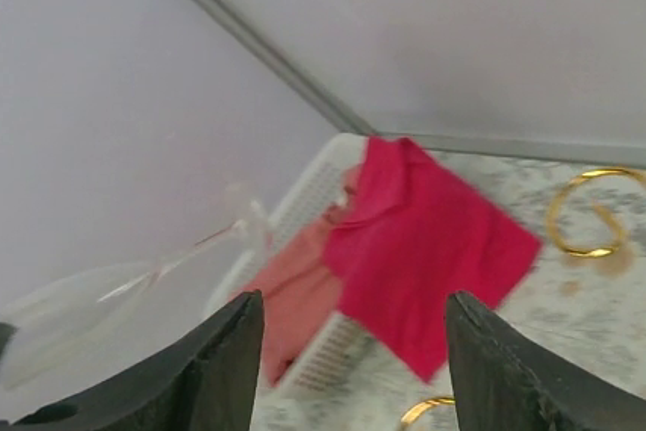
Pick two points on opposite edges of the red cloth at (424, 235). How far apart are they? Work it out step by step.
Physical size ≈ 20.0 cm
Edge pixels: (357, 320), (465, 184)
Apparent size = √((465 - 357)² + (320 - 184)²) = 174 px
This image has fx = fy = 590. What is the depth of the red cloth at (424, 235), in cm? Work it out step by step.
Distance from the camera = focal length · physical size / apparent size = 590 · 20.0 / 174 = 67.8 cm
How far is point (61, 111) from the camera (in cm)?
76.4
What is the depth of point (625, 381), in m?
0.54
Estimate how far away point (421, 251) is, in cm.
66.8
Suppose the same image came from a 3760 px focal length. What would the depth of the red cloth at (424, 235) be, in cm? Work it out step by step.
Distance from the camera = focal length · physical size / apparent size = 3760 · 20.0 / 174 = 432.2 cm
